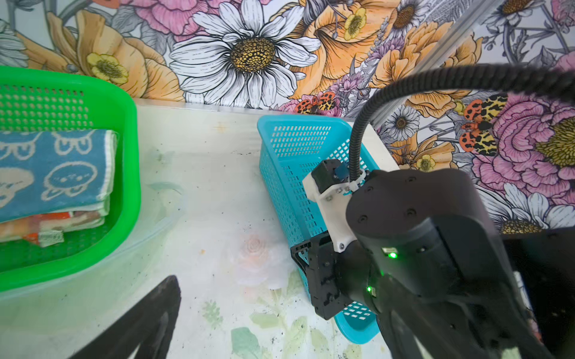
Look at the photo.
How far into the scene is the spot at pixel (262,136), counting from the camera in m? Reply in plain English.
0.358 m, roughly.

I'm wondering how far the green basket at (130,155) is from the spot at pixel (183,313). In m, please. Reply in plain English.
approx 0.210 m

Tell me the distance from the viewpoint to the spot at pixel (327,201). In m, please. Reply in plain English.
Roughly 0.223 m from the viewpoint.

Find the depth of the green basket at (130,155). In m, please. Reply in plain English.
Approximately 0.263 m.

